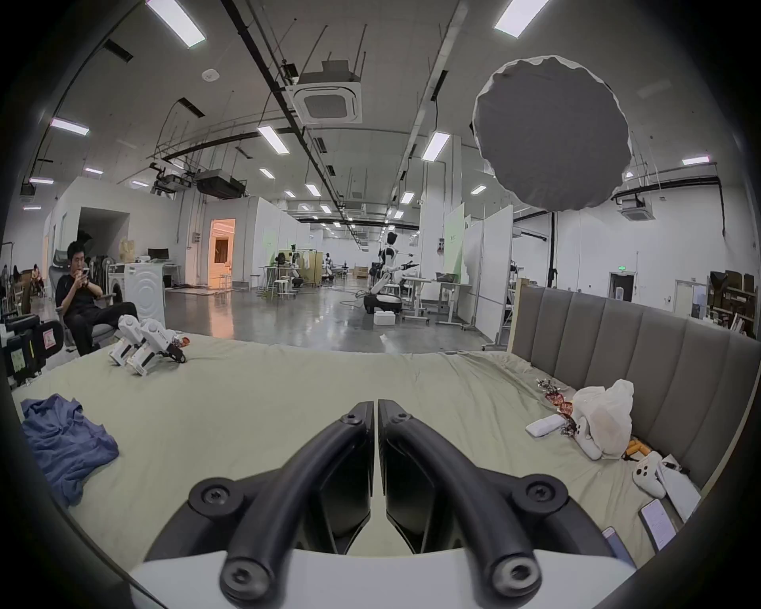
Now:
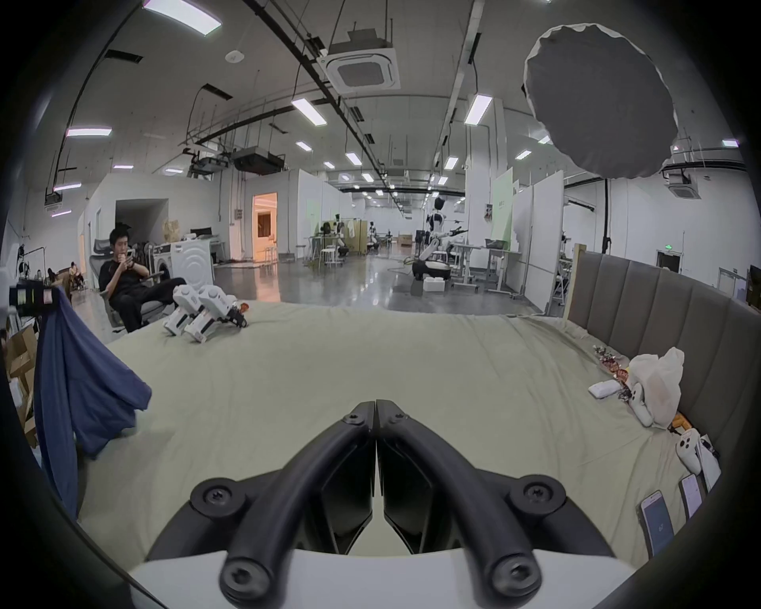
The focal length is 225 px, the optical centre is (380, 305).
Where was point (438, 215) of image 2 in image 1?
[390, 249]
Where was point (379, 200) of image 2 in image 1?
[337, 231]
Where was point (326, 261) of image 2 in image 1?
[279, 292]
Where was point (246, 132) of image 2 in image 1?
[212, 153]
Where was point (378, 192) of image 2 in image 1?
[336, 223]
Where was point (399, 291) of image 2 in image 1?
[350, 325]
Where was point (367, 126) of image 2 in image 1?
[329, 157]
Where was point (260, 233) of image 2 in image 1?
[217, 259]
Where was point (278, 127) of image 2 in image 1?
[243, 151]
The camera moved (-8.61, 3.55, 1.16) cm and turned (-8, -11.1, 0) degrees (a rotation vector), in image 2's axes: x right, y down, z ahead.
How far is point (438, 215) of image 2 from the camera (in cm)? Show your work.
In image 1: (390, 249)
Lens distortion: small
With the camera's turn undone = (390, 249) rotated by (8, 11.1, 0) degrees = (436, 212)
Parallax in y = 212 - 215 = -3 px, too small to triangulate
Depth by eye ≈ 362.0 cm
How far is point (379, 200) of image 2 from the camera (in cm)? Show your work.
In image 1: (337, 231)
Lens distortion: too large to triangulate
Depth by eye ≈ 679.6 cm
